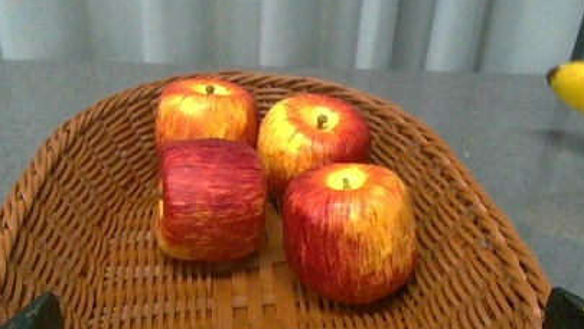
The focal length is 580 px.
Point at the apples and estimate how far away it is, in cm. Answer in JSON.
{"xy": [346, 231], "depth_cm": 26.2}
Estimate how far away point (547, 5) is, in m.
0.62
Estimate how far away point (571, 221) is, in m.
0.39
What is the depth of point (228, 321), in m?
0.29
